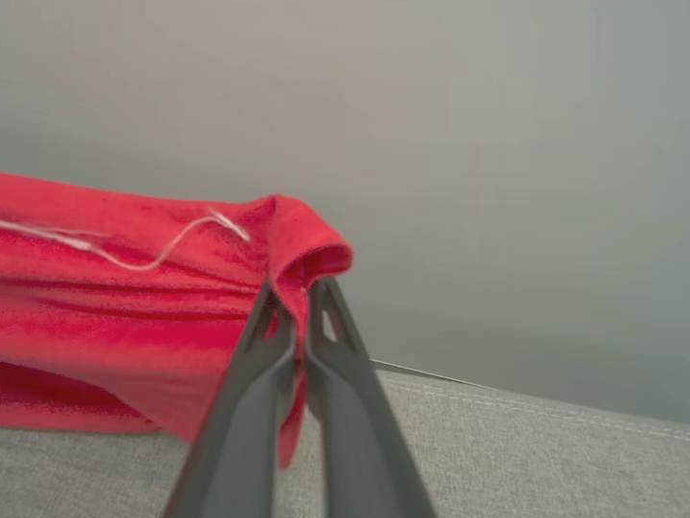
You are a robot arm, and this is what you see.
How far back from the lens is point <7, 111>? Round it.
About 31 centimetres.
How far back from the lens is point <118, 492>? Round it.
About 19 centimetres.
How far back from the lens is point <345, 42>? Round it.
About 26 centimetres.
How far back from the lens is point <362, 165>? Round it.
About 33 centimetres.
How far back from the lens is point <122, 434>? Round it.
About 21 centimetres.
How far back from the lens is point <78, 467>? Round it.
About 19 centimetres.
